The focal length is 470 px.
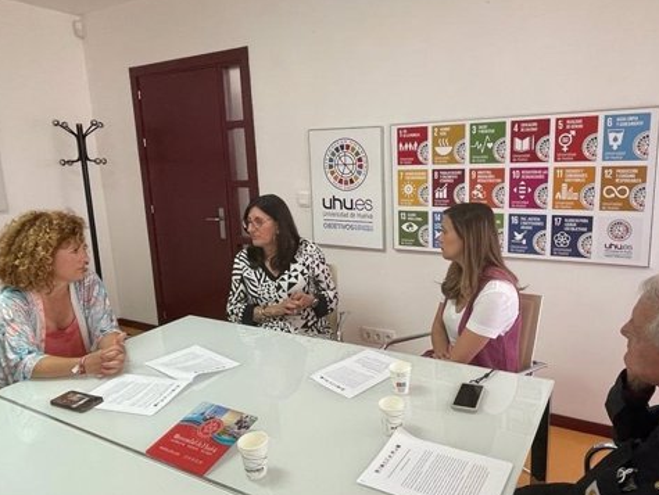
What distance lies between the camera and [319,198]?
3136 millimetres

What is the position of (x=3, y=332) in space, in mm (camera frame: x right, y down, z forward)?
(-1135, 299, 1800)

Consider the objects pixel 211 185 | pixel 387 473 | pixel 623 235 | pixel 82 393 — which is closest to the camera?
pixel 387 473

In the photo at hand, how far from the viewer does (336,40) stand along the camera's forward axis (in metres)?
2.88

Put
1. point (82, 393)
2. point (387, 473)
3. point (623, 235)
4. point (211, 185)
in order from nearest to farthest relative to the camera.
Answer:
point (387, 473) → point (82, 393) → point (623, 235) → point (211, 185)

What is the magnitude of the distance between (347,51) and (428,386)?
6.94ft

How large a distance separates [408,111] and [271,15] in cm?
115

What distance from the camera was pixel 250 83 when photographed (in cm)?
329

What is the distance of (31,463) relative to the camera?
1265 mm

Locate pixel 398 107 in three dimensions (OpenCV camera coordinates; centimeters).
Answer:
(41, -82, 273)

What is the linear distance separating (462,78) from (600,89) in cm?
69

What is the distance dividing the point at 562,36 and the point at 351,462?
2165 mm

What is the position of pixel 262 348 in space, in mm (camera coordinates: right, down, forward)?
(-259, 408, 1943)

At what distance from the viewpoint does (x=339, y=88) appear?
2.92 meters

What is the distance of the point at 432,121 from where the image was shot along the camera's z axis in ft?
8.61

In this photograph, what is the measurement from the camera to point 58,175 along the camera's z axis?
4125 millimetres

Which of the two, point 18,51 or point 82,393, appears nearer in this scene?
point 82,393

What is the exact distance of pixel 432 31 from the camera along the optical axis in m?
2.55

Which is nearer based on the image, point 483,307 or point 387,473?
point 387,473

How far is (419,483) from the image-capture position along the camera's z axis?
1.05 meters

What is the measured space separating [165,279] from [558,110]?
10.7ft

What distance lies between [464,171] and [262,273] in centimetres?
122

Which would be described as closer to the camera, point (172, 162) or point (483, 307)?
point (483, 307)
